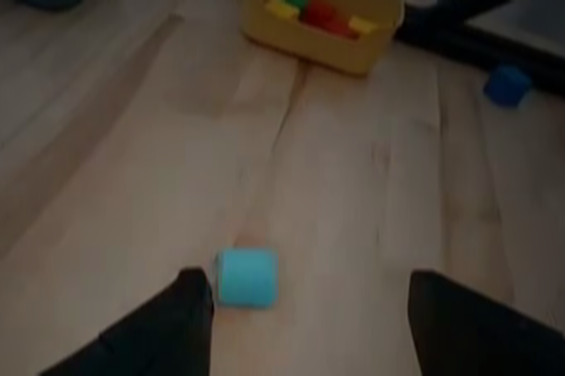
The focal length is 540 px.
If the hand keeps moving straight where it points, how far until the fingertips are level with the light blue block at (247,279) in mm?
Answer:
162
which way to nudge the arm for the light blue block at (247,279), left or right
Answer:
left
